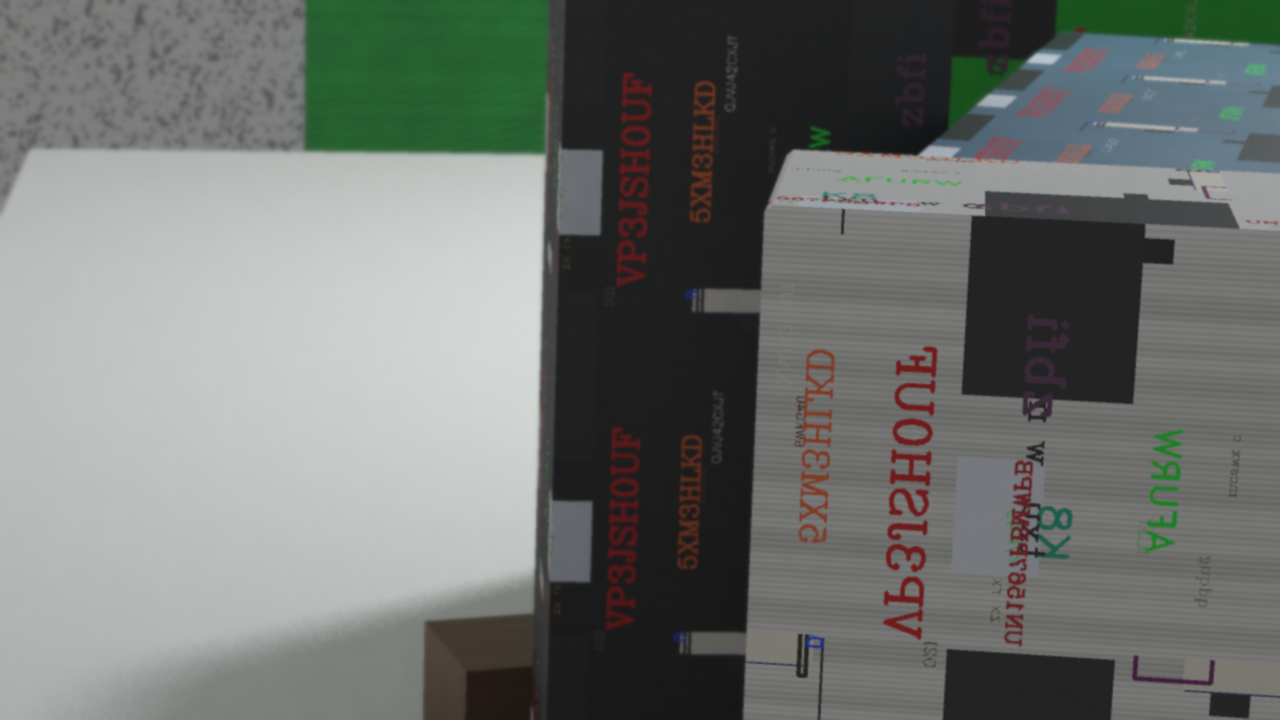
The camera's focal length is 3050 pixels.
Q1. How far off is the spot at pixel (1041, 615) from whoever took this picture?
A1. Somewhere near 340 mm.

Q2. Would you say the spot at pixel (924, 413) or the spot at pixel (359, 394) is farther from the camera?
A2. Probably the spot at pixel (359, 394).

Q3. What's the distance to the spot at pixel (995, 595) from the camera position?
A3. The spot at pixel (995, 595) sits about 340 mm away.

Q4. Give the depth of the spot at pixel (633, 313) relative to the camera.
A4. That's 540 mm.

Q5. What is the depth value of the spot at pixel (573, 62)?
A5. 529 mm, roughly.

